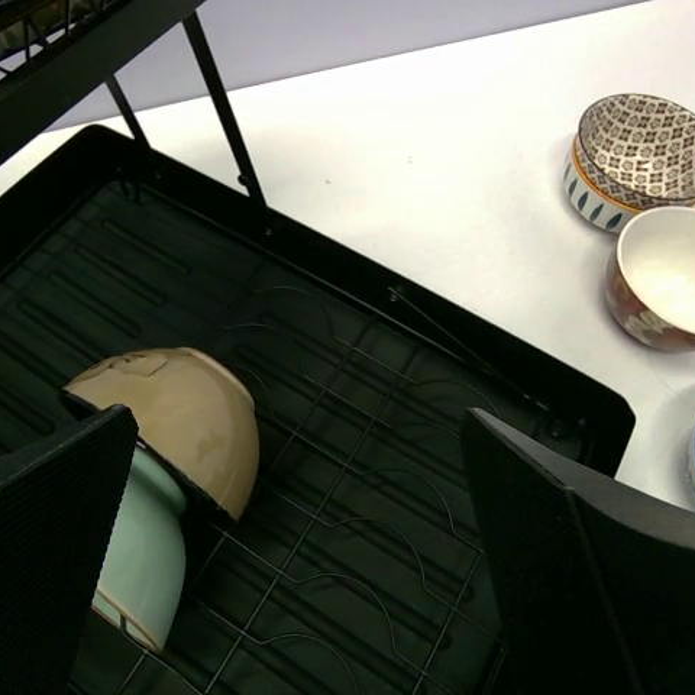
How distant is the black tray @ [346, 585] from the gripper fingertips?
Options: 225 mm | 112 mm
225 mm
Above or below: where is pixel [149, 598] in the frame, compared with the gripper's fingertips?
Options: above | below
below
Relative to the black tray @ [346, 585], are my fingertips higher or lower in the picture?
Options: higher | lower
higher
